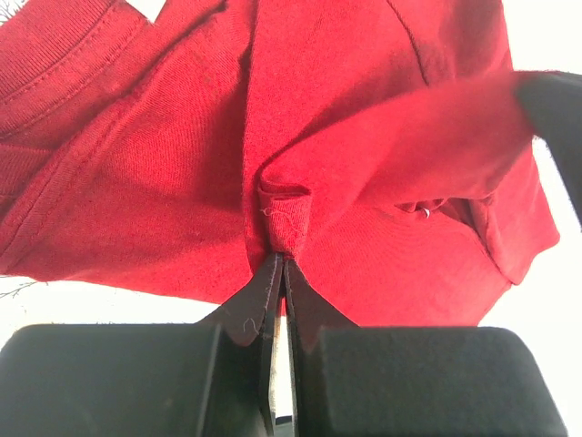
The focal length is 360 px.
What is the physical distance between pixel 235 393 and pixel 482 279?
0.517 m

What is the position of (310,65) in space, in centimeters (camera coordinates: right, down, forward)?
(1.2, -6.7, 15.3)

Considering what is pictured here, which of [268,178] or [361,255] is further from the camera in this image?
[361,255]

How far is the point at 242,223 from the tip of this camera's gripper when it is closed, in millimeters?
43

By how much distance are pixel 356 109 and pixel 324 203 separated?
51 mm

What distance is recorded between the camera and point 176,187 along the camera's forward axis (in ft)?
0.501

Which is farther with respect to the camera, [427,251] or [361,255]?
[427,251]

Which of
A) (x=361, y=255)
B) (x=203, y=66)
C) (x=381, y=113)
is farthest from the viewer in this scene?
(x=361, y=255)

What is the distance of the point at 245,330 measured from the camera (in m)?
0.074

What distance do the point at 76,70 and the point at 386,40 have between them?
13.7 cm

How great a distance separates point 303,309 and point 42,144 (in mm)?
104

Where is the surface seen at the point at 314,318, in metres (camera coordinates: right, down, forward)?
(0.007, 0.022, 0.082)

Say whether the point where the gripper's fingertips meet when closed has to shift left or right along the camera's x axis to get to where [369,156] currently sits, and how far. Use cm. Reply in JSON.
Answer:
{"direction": "right", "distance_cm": 4.5}

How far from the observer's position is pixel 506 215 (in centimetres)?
39.2

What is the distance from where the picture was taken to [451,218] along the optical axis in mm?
318

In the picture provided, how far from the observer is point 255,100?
0.479 feet

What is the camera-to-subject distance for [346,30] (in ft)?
0.511

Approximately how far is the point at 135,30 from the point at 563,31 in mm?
323

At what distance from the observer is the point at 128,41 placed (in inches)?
4.59

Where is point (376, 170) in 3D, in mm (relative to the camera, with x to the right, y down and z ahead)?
(51, -28, 195)

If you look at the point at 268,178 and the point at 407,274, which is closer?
the point at 268,178

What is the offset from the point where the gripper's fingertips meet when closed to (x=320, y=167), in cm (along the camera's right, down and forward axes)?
(1.8, -4.2, 1.4)

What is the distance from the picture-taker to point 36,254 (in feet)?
0.427

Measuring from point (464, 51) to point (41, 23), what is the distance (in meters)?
0.202

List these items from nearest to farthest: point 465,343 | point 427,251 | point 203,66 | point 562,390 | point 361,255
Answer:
point 465,343
point 203,66
point 361,255
point 427,251
point 562,390

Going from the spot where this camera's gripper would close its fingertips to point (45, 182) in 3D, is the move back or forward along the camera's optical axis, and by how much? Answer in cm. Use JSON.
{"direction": "back", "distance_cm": 3.2}

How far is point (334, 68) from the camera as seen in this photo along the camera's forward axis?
16.1cm
